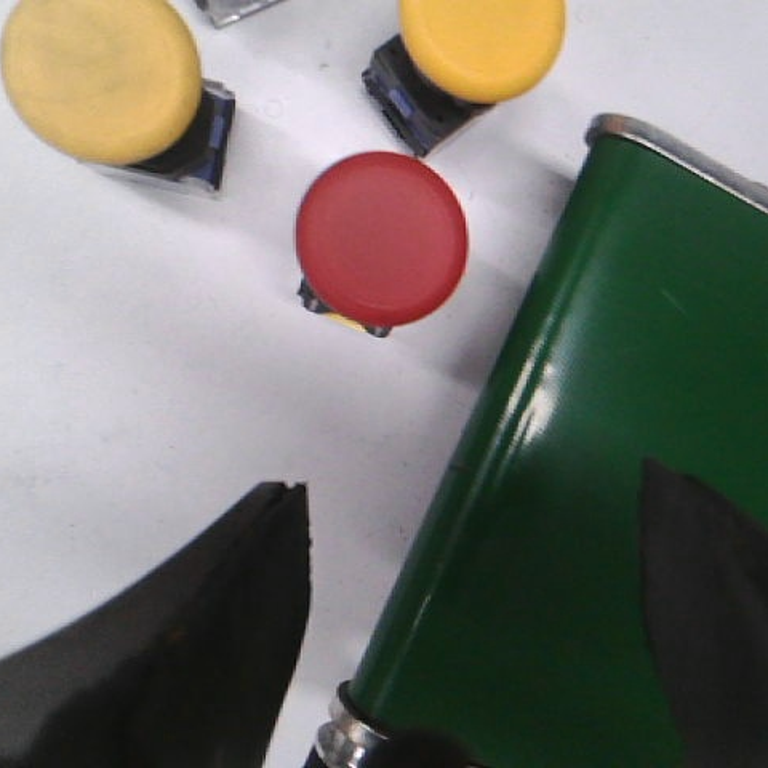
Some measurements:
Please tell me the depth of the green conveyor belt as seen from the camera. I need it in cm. 19.9
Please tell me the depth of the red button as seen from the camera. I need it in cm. 17.3
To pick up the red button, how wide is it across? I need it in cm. 3.8
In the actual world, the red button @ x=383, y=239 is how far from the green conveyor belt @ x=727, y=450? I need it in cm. 10.1
